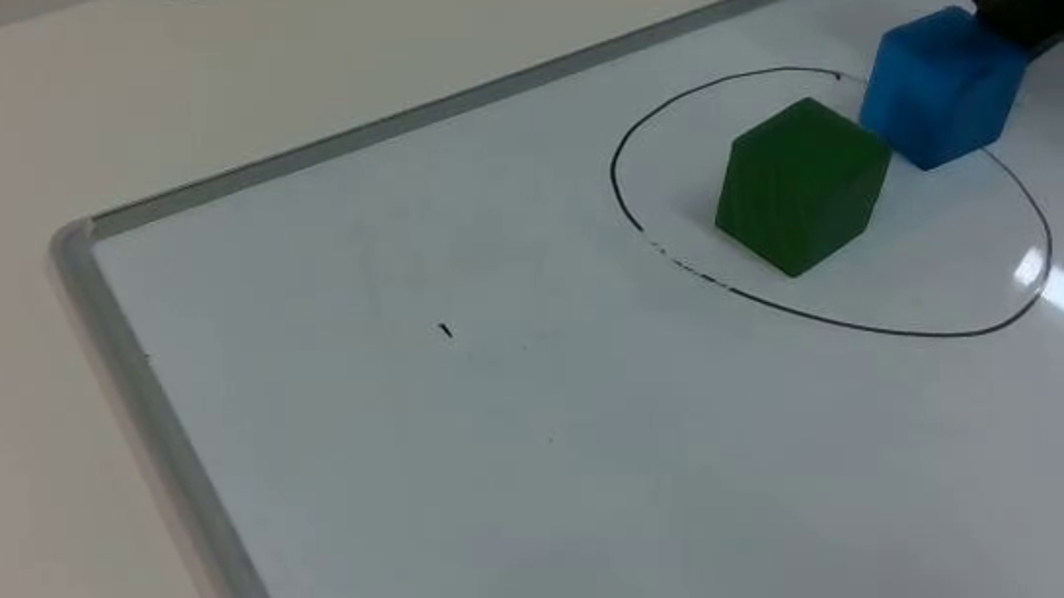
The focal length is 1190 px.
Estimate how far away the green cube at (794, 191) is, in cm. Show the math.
Actual size ≈ 6.9 cm
Edge pixels: (754, 251), (844, 117)
Size in the image = √((844 − 754)² + (251 − 117)²) = 161 px
Distance = focal length × actual size ÷ size in the image = 1190 × 6.9 ÷ 161 = 51.0 cm
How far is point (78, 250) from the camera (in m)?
0.567
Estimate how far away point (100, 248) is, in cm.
56.7
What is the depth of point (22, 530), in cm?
46.1
